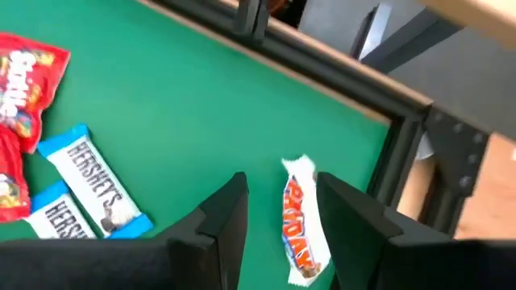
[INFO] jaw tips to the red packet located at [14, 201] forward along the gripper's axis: 0.058 m
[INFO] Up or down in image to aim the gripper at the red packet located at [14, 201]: down
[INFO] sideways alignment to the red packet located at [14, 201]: left: 0.177 m
